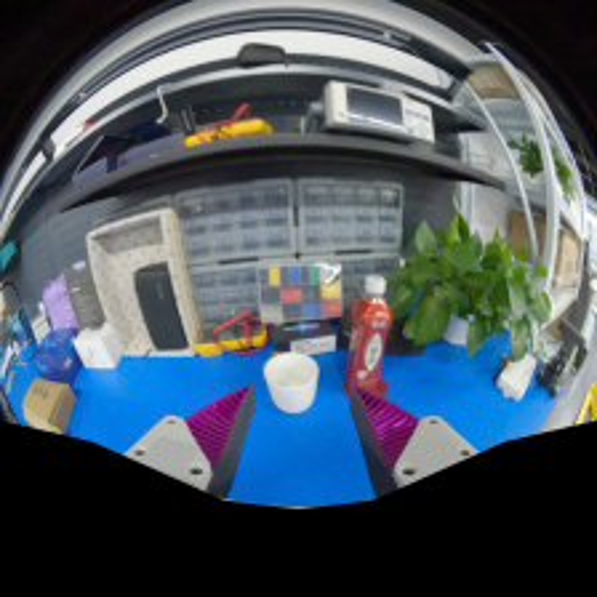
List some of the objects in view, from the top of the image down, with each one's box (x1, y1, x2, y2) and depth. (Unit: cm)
1. yellow multimeter: [184, 120, 272, 147], 34.2 cm
2. color checker chart: [259, 264, 344, 325], 54.0 cm
3. black rectangular case: [136, 264, 189, 349], 43.5 cm
4. red ketchup bottle: [344, 275, 392, 397], 33.2 cm
5. white cup: [264, 352, 320, 413], 41.9 cm

